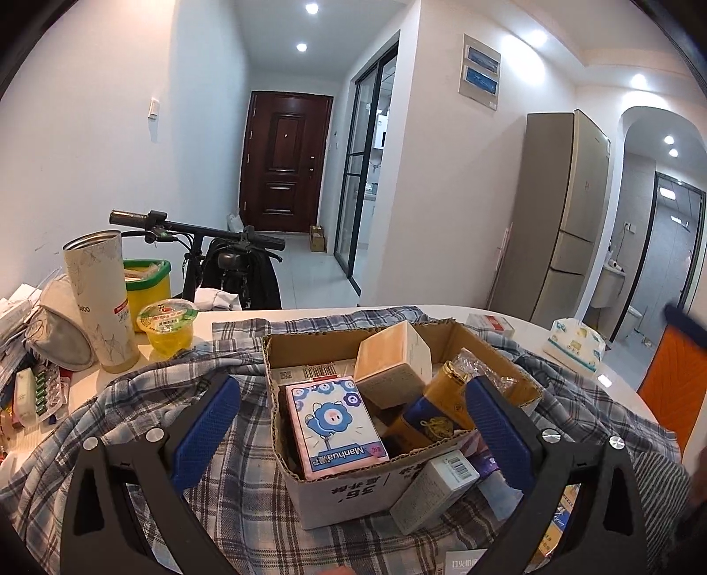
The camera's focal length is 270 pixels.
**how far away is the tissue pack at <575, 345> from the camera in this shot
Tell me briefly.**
Estimated at 382 mm.

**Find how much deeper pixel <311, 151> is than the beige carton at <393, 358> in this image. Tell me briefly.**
Approximately 3273 mm.

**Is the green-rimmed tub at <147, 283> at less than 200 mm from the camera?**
no

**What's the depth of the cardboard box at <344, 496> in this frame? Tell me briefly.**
134 mm or so.

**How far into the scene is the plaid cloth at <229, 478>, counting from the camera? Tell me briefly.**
162 mm, roughly.

